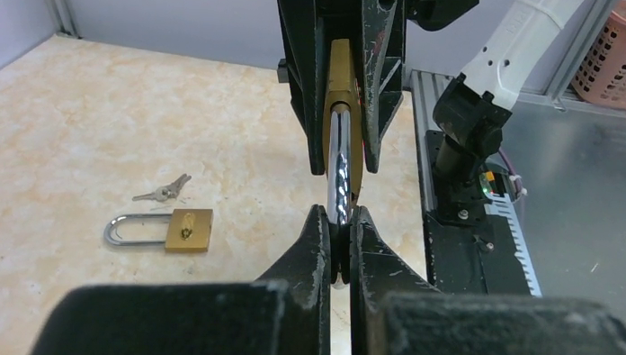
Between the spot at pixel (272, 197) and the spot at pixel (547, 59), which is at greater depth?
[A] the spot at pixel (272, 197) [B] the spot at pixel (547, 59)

[B] the spot at pixel (547, 59)

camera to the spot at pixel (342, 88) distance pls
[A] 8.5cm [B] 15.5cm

[B] 15.5cm

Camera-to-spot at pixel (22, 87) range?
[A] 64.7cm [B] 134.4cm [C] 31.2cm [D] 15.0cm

[A] 64.7cm

